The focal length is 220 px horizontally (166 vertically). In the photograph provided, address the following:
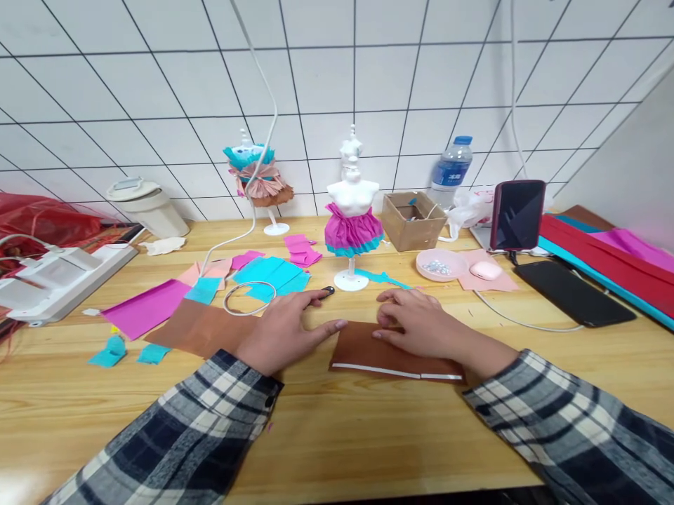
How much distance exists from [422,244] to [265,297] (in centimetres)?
32.7

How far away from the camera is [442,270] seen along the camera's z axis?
0.40 meters

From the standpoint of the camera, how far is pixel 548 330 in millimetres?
297

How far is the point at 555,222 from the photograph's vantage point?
0.48 metres

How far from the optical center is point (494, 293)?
35.9cm

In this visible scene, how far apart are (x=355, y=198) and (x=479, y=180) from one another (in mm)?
470

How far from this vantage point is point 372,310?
0.34 m

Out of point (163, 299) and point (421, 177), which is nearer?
point (163, 299)

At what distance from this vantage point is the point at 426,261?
0.41 meters

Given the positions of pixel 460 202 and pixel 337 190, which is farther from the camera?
pixel 460 202

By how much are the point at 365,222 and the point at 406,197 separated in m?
0.29

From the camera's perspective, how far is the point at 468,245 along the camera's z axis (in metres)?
0.46

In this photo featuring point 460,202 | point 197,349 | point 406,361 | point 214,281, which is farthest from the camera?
point 460,202

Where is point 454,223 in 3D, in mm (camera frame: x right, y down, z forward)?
(280, -90, 513)

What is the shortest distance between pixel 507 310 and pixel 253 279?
16.98 inches

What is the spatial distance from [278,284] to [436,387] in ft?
0.98

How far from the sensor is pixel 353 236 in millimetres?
267

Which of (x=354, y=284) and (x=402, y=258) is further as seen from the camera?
(x=402, y=258)

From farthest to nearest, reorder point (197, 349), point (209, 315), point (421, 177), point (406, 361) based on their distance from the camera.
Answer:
point (421, 177), point (209, 315), point (197, 349), point (406, 361)

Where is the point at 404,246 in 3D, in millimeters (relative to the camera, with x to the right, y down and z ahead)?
(138, -17, 445)

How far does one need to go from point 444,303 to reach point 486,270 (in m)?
0.12

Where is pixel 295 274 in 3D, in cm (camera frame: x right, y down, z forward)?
(-7.8, 5.5, 42.1)

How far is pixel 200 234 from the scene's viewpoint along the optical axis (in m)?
0.55
